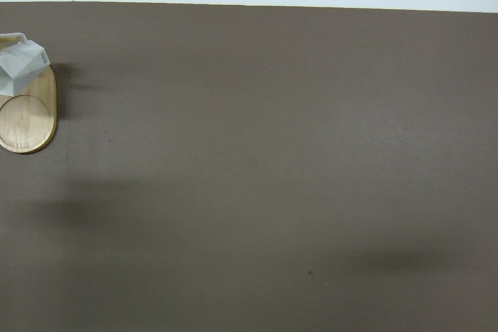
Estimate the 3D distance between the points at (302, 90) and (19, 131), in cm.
62.9
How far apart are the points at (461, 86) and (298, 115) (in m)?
0.37
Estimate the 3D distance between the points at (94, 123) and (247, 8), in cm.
43.0
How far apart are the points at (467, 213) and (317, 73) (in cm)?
44.9
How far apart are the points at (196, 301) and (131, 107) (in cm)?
44.8
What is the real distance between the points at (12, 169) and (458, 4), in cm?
106.3
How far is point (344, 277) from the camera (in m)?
0.84
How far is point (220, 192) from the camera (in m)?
0.85
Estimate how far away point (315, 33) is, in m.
0.88
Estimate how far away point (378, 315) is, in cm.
83.6
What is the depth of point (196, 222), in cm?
84.5
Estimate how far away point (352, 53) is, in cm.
88.1
